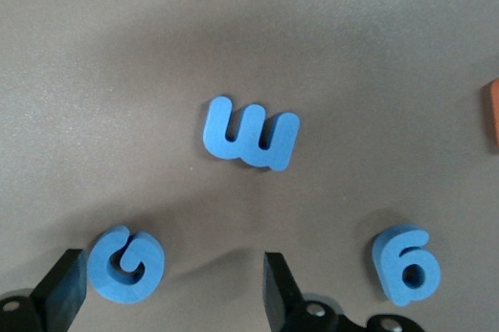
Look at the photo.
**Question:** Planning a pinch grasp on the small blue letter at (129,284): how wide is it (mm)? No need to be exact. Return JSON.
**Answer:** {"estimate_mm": 31}

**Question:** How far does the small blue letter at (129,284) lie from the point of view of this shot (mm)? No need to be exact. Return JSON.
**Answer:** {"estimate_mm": 157}

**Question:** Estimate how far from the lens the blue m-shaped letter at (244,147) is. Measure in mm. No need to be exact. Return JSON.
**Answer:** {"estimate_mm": 151}

